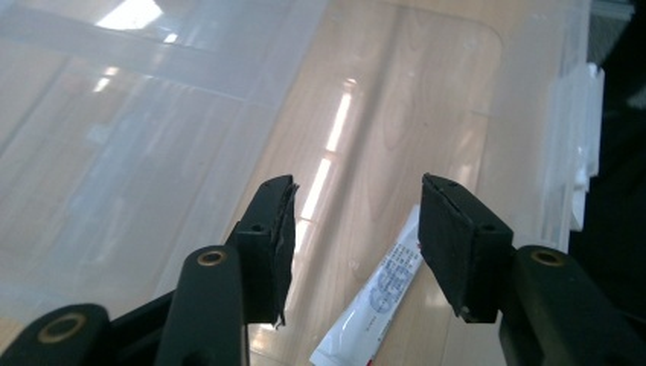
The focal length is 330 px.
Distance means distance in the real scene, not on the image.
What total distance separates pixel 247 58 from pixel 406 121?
149 millimetres

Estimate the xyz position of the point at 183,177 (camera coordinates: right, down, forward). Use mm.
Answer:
(-107, -4, 253)

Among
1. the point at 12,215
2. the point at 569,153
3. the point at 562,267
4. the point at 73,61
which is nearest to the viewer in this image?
the point at 562,267

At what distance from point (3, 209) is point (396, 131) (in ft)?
1.005

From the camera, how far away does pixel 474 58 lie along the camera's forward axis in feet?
0.914

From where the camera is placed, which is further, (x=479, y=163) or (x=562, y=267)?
(x=479, y=163)

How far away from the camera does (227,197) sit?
246 mm

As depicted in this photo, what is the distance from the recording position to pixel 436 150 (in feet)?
0.820

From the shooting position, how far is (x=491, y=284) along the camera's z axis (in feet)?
0.243

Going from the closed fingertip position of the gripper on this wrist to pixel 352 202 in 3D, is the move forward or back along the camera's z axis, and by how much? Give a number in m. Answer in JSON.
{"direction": "forward", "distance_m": 0.125}

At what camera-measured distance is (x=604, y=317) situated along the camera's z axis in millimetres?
52

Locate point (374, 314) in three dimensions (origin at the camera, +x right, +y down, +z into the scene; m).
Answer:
(0.033, 0.084, 0.212)

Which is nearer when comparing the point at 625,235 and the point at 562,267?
the point at 562,267

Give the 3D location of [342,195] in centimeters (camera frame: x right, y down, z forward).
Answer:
(1.4, 0.9, 24.1)

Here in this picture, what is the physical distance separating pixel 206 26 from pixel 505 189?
0.294m

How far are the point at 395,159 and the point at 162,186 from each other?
17.8 centimetres

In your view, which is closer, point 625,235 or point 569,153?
point 569,153

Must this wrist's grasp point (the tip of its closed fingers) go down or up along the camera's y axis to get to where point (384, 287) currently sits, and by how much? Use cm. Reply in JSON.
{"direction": "down", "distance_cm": 6.1}

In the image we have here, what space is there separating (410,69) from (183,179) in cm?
20.4

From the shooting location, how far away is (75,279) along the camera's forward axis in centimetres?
23.0

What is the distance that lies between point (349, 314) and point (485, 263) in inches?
6.15

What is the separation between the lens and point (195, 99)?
0.279m

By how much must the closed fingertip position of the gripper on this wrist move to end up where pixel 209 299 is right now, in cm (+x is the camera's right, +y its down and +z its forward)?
(-2.9, 1.2, -5.7)

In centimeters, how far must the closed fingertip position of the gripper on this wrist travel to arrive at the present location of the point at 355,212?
12.4

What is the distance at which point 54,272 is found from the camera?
0.232m

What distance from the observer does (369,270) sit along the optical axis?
0.729ft

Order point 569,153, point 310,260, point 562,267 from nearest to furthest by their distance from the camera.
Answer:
point 562,267
point 569,153
point 310,260
